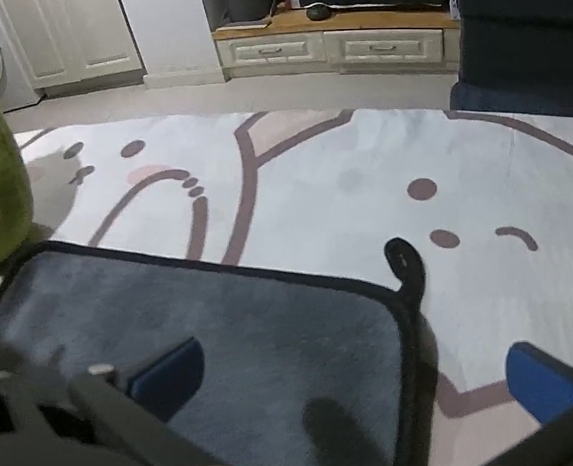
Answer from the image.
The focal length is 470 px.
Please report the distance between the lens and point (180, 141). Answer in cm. The depth is 39.9 centimeters.
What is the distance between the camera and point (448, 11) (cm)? Looks like 166.1 centimeters.
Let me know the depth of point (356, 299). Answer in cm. Around 24.2 centimeters.
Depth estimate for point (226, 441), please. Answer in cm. It's roughly 19.8 centimeters from the lens.
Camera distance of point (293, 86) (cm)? It's 193.3 centimeters away.
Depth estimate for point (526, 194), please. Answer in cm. Approximately 27.5 centimeters.
